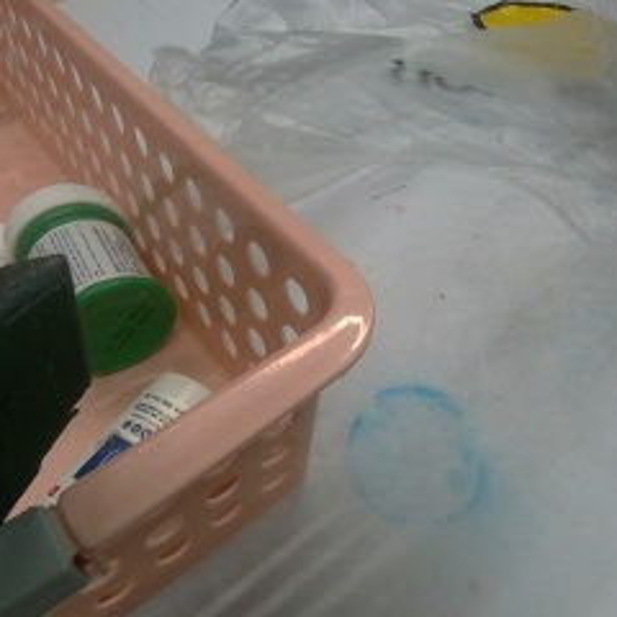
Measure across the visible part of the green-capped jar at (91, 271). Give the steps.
Actual size ≈ 6.5 cm
Edges: (36, 194), (150, 355)
Size in the image = √((150 − 36)² + (355 − 194)²) = 197 px
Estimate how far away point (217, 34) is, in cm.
35.7
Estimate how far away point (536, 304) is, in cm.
22.1
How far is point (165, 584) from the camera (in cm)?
14.2
